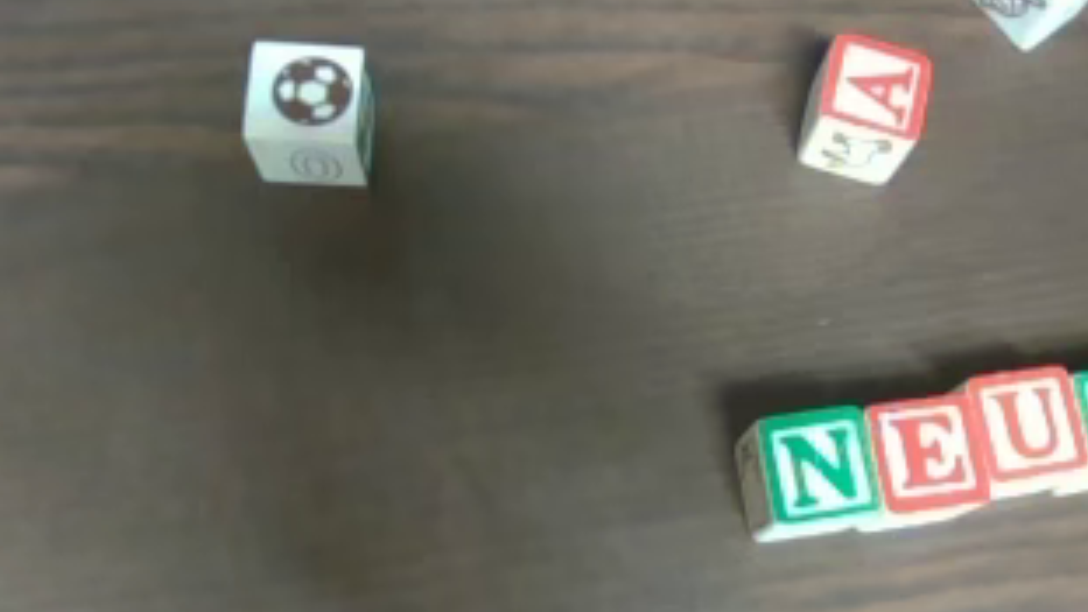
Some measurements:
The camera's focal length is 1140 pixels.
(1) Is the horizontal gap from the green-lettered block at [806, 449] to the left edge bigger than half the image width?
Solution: Yes
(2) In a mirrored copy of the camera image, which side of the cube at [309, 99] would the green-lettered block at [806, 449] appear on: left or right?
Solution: Left
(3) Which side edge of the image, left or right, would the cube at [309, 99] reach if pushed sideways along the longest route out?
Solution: Right
